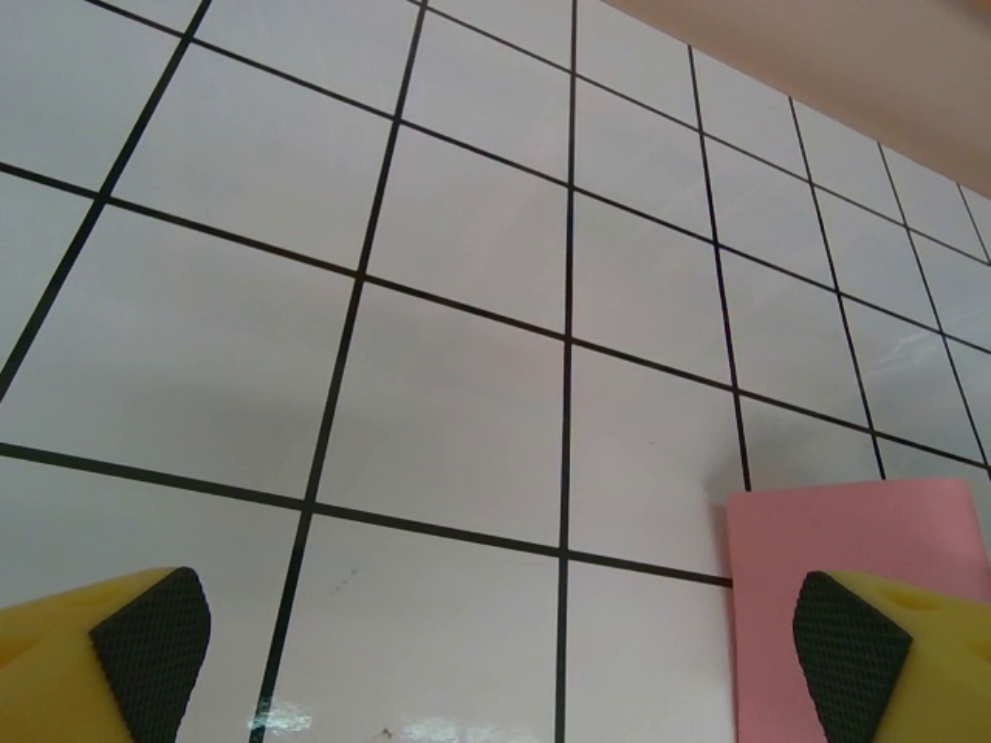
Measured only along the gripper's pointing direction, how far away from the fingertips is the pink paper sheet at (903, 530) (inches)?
4.3
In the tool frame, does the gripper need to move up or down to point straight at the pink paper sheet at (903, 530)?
down
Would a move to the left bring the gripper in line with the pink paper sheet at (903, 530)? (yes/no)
no
